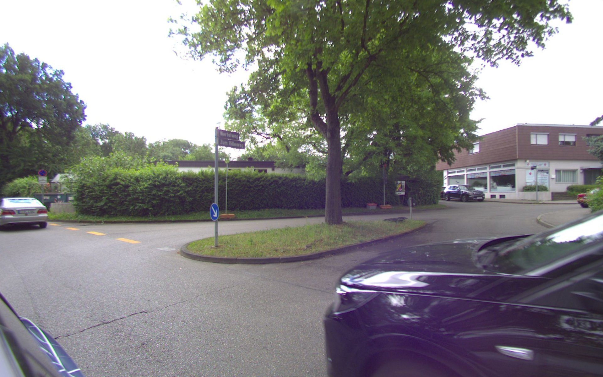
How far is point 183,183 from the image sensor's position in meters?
17.7

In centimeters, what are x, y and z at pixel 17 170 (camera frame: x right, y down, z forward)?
(-2994, -174, 3355)

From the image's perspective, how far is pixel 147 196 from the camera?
1682 cm

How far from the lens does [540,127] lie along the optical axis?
99.1 ft

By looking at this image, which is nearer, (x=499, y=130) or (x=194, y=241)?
(x=194, y=241)

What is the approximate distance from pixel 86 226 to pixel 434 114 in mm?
16880

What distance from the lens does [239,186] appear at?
61.0 feet

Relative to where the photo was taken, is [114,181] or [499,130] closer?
[114,181]

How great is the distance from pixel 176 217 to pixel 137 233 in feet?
17.7

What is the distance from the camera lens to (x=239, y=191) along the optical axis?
735 inches

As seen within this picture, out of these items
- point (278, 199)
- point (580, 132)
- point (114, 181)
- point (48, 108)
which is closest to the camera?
point (114, 181)

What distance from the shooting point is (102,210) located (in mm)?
17288

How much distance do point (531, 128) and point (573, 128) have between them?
14.5 ft

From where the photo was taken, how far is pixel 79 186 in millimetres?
17613

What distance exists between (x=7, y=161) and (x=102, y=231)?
33.6 m

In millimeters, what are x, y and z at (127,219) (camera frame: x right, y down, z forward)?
(-9082, 1690, 16789)

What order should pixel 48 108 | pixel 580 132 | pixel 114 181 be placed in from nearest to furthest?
pixel 114 181
pixel 580 132
pixel 48 108

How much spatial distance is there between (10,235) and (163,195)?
253 inches

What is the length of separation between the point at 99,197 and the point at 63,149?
29.1 metres

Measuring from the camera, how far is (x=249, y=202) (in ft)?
62.3

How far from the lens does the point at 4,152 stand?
3736 centimetres

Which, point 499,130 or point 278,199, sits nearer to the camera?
point 278,199

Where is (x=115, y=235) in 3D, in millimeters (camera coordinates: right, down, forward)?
(-6544, 1691, 11316)
